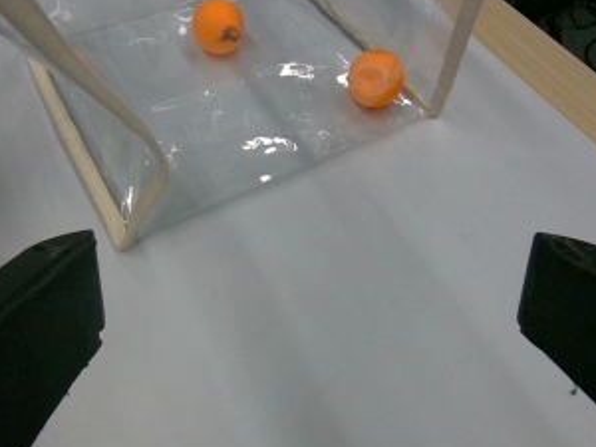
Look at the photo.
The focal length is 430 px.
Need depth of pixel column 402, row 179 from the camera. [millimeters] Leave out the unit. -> 297
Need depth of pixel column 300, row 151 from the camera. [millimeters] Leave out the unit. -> 300
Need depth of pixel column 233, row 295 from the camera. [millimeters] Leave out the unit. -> 246
